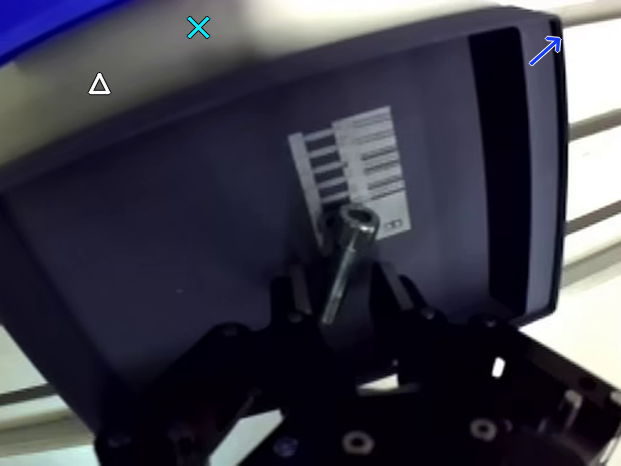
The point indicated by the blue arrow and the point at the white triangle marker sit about 14.8 cm from each other.
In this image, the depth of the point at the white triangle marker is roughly 13.8 cm.
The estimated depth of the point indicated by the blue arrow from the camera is 12.7 cm.
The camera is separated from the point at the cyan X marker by 13.6 cm.
